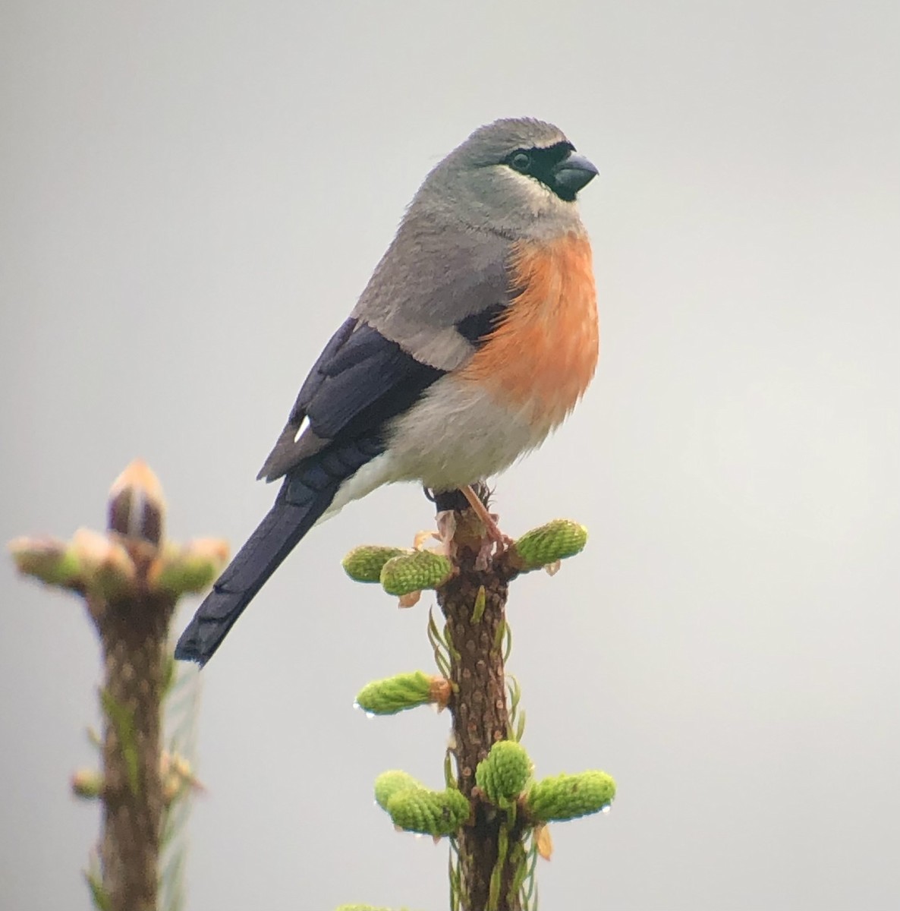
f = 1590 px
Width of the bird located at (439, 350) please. I'd say 5.4 cm.
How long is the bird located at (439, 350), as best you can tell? Estimated 14.8 cm.
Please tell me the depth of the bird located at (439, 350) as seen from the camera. Roughly 36.8 cm from the viewpoint.
